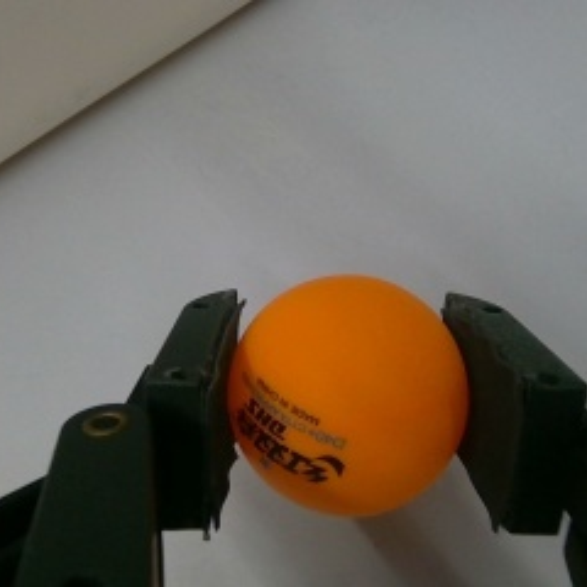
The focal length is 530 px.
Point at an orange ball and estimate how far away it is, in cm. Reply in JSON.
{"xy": [348, 385], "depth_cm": 6.2}
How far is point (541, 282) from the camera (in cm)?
13.9
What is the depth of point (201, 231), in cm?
16.2
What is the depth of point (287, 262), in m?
0.152
